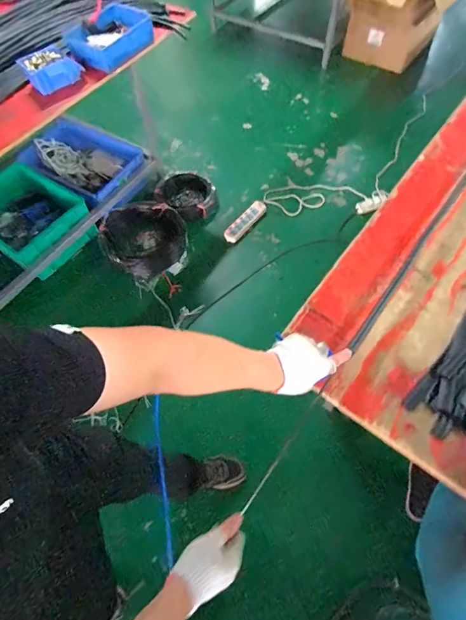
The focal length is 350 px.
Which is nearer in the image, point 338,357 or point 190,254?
point 338,357

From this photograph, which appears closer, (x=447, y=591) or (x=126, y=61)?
(x=447, y=591)

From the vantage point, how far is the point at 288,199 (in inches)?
76.09

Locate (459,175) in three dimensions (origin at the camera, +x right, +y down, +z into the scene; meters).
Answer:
(0.597, -0.353, 0.927)

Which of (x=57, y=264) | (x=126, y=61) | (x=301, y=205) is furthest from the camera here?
(x=301, y=205)

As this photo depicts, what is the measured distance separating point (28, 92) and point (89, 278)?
2.506 ft

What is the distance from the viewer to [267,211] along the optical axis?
1888 millimetres

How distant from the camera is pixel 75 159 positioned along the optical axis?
78.36 inches

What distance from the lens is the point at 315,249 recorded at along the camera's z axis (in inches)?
69.55

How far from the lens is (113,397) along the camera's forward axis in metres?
0.387

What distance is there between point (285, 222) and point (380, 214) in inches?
38.84

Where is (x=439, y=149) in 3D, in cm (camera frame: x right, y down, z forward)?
(59.2, -46.3, 101.3)

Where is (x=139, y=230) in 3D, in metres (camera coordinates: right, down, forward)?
(-0.474, -0.406, 1.794)

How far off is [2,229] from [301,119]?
1.863 meters

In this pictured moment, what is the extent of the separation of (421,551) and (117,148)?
2.191 m

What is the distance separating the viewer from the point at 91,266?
1.713 metres

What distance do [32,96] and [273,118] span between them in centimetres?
153.1

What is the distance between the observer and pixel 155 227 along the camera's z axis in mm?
1803

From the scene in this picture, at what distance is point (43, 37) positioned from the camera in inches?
53.36

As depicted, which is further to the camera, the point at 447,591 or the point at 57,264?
the point at 57,264

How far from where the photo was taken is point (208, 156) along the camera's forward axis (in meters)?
2.358

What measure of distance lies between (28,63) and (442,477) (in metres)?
1.649

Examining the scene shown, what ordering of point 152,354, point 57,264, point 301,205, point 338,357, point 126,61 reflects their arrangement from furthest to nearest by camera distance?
1. point 301,205
2. point 57,264
3. point 126,61
4. point 338,357
5. point 152,354
